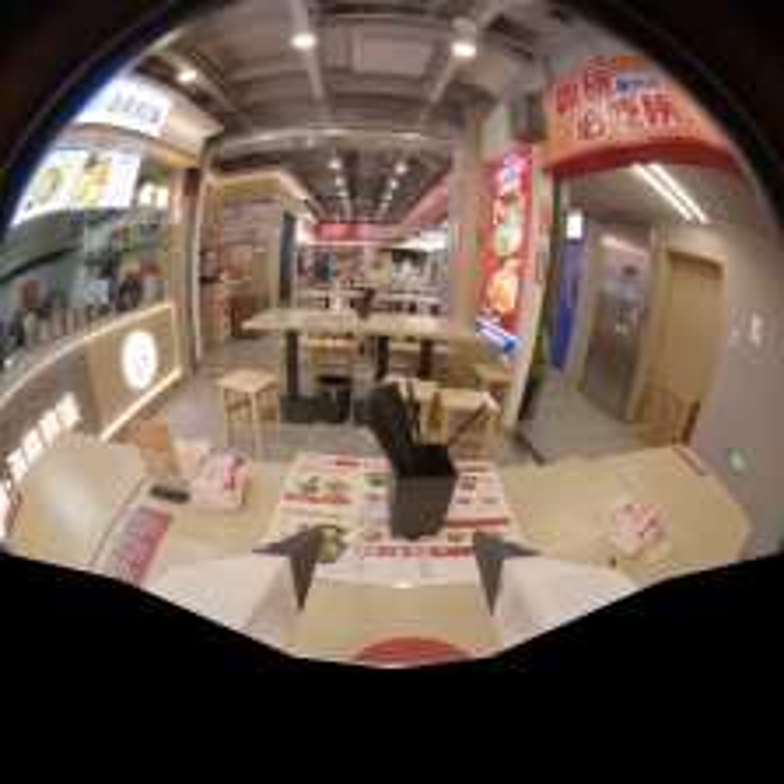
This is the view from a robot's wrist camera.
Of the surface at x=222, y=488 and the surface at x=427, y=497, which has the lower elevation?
The surface at x=222, y=488.
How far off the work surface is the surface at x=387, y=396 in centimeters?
20 cm.
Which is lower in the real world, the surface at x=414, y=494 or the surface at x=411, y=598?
The surface at x=411, y=598.
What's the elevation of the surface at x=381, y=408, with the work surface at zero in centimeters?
19 cm.
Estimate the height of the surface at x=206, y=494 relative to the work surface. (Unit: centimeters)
3 cm.
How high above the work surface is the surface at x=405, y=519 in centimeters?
5 cm.
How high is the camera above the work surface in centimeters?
39 cm.
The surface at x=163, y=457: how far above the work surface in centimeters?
8 cm.
